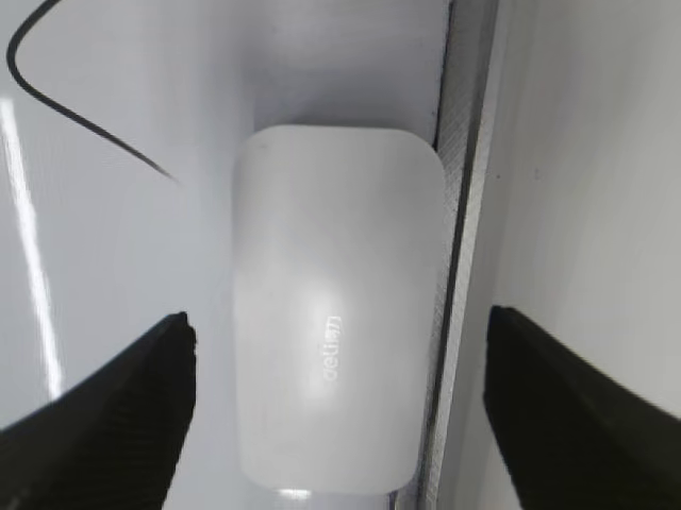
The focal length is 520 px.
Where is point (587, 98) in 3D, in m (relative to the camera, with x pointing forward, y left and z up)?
(0.171, -0.080, 0.045)

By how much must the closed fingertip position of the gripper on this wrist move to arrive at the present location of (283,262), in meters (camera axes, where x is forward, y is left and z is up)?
(0.041, 0.017, 0.017)

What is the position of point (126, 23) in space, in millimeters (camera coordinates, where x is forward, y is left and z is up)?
(161, 66, 65)

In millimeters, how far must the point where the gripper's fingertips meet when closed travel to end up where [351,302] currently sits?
44

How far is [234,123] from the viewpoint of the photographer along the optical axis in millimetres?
170

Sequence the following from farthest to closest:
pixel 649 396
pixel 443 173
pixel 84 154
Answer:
pixel 649 396
pixel 84 154
pixel 443 173

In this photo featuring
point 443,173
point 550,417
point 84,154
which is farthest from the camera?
point 84,154

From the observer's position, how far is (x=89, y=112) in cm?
17.0

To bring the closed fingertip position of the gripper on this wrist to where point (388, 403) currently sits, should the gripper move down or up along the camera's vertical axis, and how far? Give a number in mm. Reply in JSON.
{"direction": "down", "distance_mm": 30}

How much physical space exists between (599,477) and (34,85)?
184 millimetres

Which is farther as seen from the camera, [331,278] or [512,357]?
[331,278]

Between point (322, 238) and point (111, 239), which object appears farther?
point (111, 239)

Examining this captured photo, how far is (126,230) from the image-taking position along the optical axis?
18.4 centimetres

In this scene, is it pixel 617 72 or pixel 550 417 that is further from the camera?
pixel 617 72

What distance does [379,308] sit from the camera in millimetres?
165

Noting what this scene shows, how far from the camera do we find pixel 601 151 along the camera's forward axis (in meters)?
0.177

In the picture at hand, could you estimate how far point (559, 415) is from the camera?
0.086 m

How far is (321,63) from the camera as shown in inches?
6.36

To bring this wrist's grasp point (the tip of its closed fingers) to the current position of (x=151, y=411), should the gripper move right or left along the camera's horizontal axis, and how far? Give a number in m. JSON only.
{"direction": "left", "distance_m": 0.034}

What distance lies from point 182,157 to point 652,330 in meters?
0.183

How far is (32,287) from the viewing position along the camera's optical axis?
0.192 meters

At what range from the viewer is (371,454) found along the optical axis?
18.0cm

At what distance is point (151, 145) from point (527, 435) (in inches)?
5.52

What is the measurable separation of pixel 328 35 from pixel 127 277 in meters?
0.110

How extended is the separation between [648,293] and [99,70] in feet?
0.671

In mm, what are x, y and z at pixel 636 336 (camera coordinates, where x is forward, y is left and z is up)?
(199, -111, -38)

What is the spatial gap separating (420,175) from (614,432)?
0.302ft
